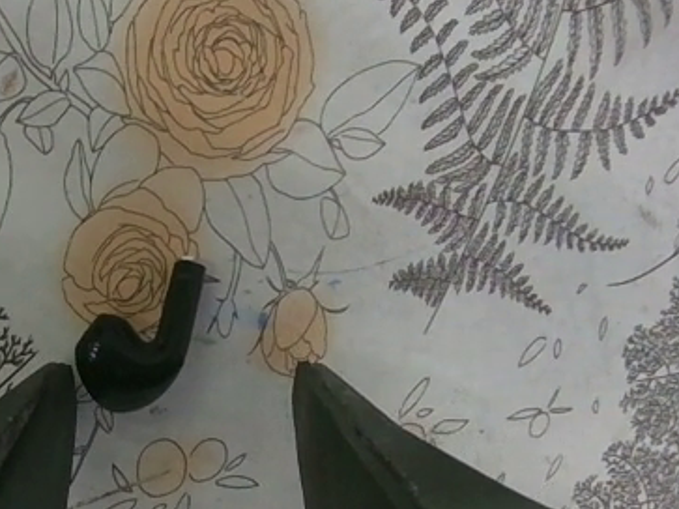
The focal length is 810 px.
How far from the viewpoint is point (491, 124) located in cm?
18.8

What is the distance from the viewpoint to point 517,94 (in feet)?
0.626

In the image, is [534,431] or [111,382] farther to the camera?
[534,431]

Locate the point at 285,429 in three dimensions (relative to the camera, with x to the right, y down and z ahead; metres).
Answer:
(-0.012, 0.038, 0.174)

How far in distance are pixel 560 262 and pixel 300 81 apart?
0.280 feet

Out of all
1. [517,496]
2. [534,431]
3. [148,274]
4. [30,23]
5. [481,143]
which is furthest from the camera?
[534,431]

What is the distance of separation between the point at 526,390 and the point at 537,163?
5.6 centimetres

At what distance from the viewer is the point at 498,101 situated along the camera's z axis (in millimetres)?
188

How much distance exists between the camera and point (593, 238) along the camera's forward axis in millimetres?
213

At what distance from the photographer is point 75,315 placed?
0.143 metres

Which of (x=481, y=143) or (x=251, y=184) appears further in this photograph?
(x=481, y=143)

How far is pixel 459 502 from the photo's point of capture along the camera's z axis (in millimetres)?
85

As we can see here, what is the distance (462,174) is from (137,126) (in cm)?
7.6

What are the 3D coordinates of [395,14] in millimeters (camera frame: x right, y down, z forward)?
(10, -48, 169)

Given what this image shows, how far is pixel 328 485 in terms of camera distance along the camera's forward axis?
0.114 meters

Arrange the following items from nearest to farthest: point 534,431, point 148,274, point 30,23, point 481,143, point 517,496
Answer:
point 517,496
point 30,23
point 148,274
point 481,143
point 534,431

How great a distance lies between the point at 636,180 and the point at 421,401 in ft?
0.257

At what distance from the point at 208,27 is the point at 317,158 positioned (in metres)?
0.034

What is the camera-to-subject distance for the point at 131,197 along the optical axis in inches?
5.71

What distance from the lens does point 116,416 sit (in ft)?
0.498

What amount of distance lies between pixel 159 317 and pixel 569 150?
10.7 centimetres

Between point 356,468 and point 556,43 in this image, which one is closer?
point 356,468

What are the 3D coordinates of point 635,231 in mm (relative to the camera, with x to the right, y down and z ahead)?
(72, -6, 221)
